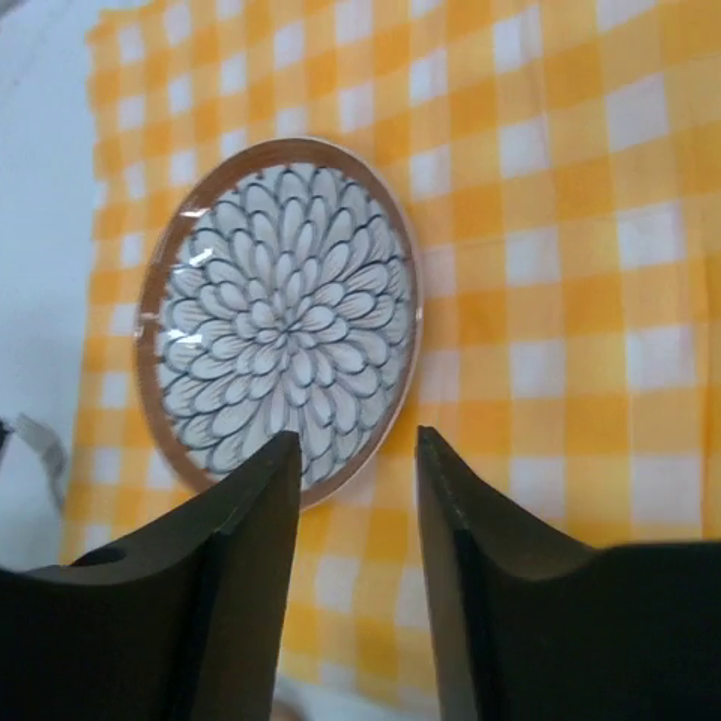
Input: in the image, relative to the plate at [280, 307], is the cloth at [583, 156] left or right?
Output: Right
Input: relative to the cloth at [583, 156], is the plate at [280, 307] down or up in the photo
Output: Down
